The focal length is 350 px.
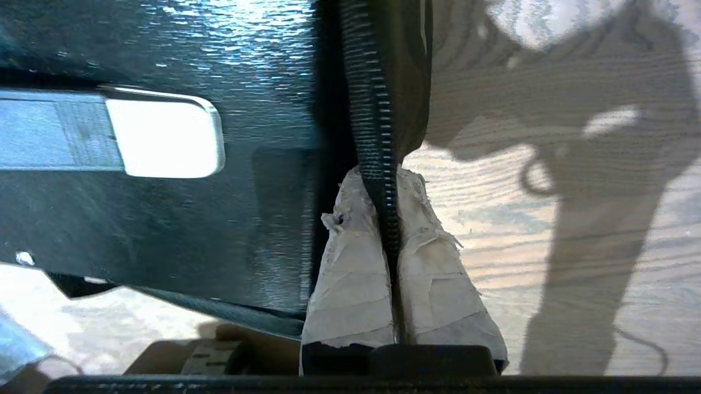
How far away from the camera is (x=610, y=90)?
0.278 m

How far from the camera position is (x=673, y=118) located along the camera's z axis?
28.9 centimetres

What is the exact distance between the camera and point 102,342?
492mm

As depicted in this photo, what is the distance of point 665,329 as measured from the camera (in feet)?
1.476

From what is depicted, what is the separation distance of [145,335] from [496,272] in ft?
1.513

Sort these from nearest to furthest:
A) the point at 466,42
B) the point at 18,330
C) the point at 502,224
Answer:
the point at 466,42
the point at 502,224
the point at 18,330

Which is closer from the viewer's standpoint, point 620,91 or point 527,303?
point 620,91

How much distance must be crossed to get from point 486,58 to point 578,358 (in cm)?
45.6

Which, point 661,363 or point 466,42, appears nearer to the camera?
point 466,42

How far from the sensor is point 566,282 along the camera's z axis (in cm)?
40.5

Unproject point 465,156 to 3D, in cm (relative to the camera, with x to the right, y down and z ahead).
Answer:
(10.1, -3.9, 31.2)

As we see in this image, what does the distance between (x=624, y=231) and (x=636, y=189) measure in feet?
0.171

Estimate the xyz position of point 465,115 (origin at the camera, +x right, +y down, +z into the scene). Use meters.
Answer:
(0.094, -0.070, 0.292)

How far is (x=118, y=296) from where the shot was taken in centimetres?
43.6

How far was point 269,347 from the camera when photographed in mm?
466

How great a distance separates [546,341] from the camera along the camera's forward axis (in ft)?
1.541

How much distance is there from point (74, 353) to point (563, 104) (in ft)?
2.258

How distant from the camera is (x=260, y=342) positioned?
46.3cm

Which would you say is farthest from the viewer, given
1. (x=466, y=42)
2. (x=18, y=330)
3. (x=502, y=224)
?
(x=18, y=330)

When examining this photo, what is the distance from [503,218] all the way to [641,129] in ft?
0.442

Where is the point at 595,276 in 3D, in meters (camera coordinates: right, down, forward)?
(0.277, 0.086, 0.398)

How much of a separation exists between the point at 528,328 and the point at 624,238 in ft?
0.542

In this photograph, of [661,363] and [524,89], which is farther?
[661,363]
